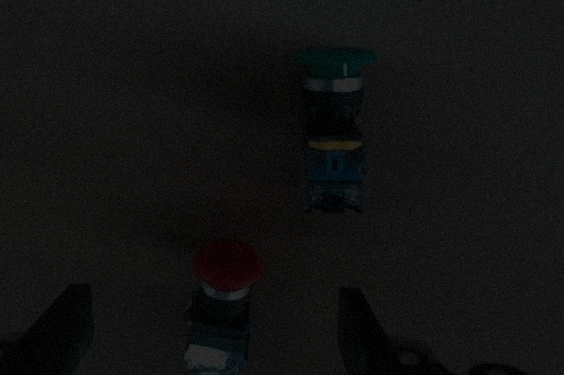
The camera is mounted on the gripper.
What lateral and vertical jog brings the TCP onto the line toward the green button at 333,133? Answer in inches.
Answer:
right: 2.0, then up: 2.4
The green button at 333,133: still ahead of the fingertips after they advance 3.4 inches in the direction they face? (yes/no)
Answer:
no
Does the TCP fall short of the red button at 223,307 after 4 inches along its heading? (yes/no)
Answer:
no
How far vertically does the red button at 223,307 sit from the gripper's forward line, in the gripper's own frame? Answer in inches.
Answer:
down: 1.4
